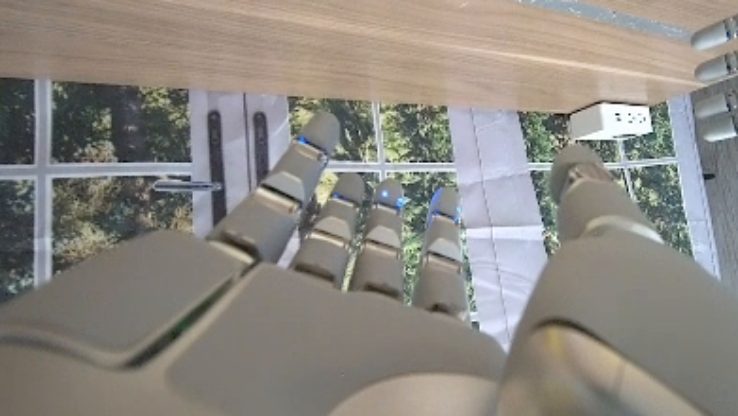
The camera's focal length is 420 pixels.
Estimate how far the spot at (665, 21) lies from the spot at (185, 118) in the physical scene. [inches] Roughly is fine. 21 inches
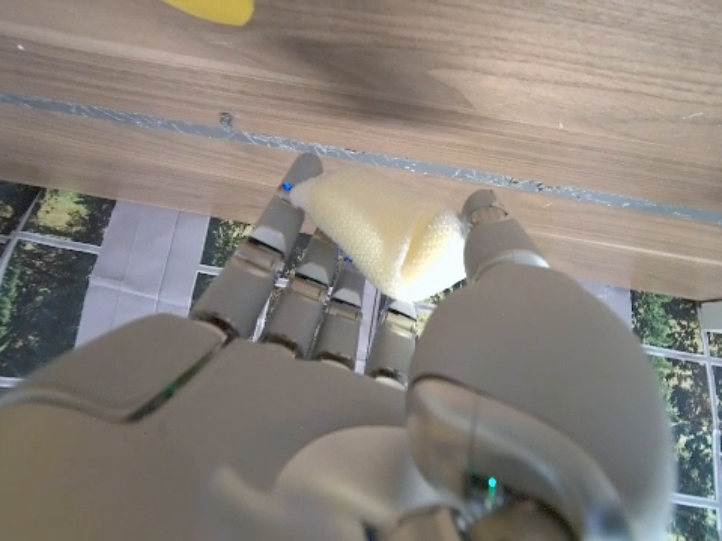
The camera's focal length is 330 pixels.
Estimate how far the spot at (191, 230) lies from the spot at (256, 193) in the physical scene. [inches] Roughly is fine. 8 inches
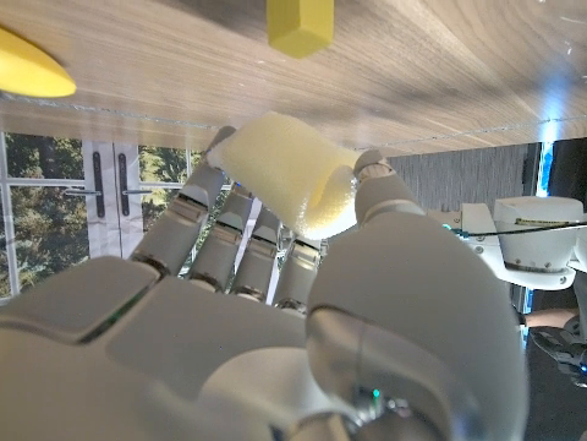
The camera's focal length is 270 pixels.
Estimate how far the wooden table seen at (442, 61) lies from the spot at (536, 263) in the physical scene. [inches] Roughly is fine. 8 inches
